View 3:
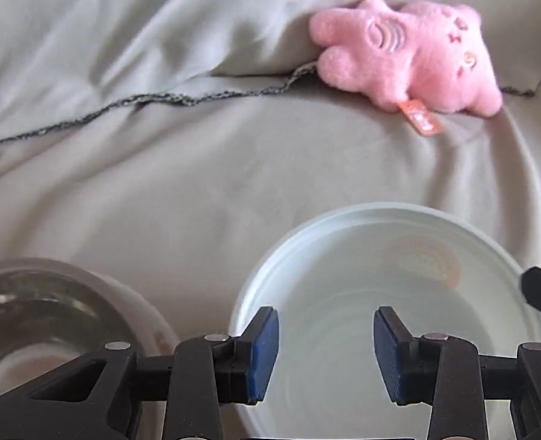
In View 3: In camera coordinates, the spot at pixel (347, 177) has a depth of 16 in.
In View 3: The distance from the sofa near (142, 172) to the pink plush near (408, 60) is 12 in.
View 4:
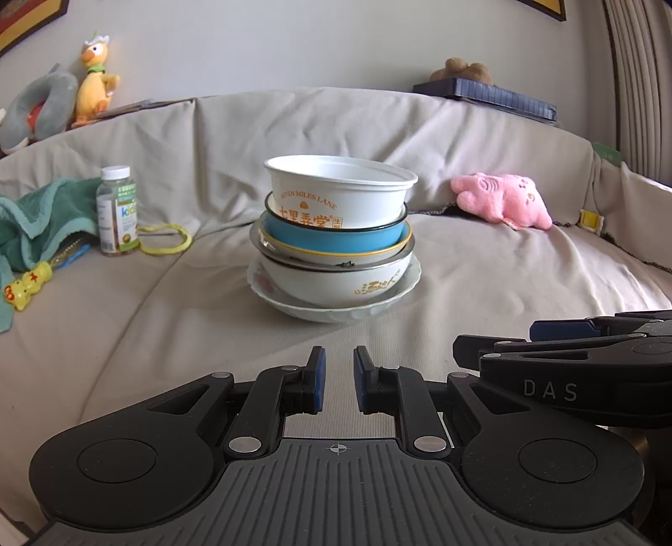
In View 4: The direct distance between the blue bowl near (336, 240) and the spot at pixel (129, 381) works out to 9 in.
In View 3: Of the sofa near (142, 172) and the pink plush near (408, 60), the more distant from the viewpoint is the pink plush.
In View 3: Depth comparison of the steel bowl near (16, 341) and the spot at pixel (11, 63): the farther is the spot at pixel (11, 63).
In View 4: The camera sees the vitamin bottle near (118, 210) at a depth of 18 in.
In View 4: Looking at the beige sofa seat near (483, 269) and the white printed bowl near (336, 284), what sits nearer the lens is the white printed bowl.
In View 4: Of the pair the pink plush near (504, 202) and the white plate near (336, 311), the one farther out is the pink plush.
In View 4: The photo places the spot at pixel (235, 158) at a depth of 24 in.
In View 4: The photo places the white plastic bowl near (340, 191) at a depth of 9 in.
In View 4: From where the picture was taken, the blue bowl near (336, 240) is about 10 in away.
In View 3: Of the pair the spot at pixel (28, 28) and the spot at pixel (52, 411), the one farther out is the spot at pixel (28, 28).
